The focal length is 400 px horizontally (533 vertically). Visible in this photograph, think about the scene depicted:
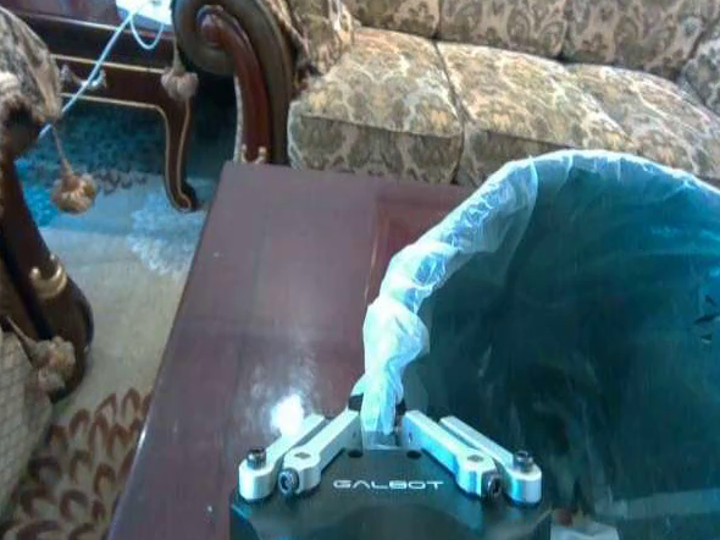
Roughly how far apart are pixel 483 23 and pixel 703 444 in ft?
5.078

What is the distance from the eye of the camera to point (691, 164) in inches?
47.69

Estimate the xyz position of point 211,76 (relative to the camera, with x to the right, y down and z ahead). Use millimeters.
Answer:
(-439, -433, 1165)

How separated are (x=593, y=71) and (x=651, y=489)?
1.645m

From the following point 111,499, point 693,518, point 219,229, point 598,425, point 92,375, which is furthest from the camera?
point 92,375

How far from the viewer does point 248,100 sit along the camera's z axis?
3.649 feet

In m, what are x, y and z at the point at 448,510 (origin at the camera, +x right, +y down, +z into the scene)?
(0.026, 0.053, 0.115)

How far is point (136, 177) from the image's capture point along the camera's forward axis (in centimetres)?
149.4

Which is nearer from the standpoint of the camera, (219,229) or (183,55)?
(219,229)

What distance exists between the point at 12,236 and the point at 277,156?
656 mm

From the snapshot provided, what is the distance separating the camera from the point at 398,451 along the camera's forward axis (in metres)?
0.148

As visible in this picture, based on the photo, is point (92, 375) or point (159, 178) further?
point (159, 178)

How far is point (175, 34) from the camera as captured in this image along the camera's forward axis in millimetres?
1042

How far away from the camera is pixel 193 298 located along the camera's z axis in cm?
55.7

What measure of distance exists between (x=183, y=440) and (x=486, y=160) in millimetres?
1012

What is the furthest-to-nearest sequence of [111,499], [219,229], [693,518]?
[111,499]
[219,229]
[693,518]

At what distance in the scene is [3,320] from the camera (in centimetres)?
73.1

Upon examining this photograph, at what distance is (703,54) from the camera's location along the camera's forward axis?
1.587 metres

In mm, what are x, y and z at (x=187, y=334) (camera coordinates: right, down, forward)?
(-229, 63, 519)

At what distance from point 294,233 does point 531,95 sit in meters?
0.967

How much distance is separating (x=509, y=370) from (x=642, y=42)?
1.813 meters

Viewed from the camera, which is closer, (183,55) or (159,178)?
(183,55)

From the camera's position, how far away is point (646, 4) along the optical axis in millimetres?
1523
